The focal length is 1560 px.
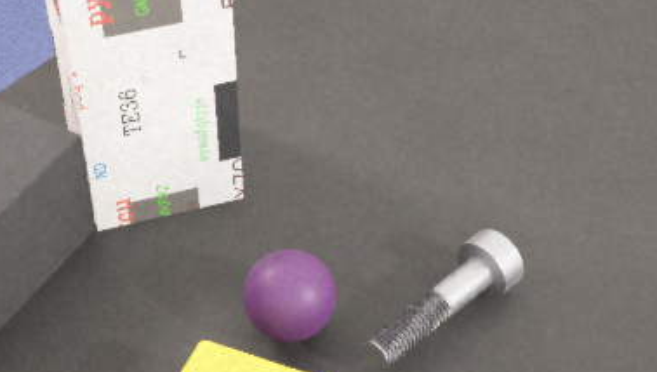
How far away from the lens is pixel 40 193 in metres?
0.721

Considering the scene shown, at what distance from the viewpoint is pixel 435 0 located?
0.905m

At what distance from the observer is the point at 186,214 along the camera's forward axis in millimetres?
786

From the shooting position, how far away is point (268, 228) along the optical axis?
0.779 metres
